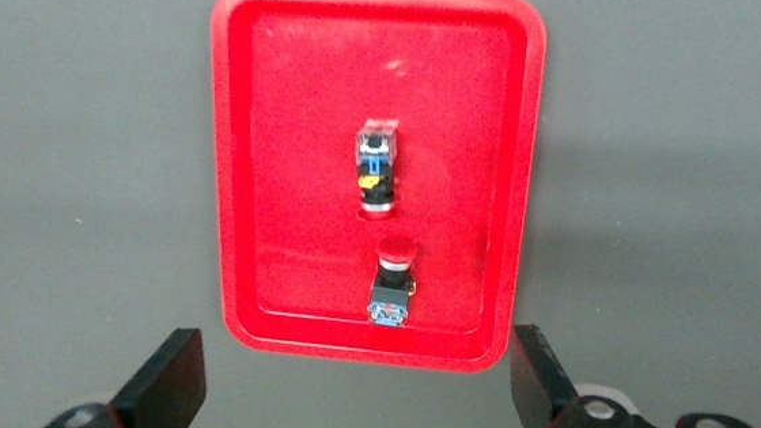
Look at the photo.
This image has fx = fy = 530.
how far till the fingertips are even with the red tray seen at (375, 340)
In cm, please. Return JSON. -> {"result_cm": 32.1}
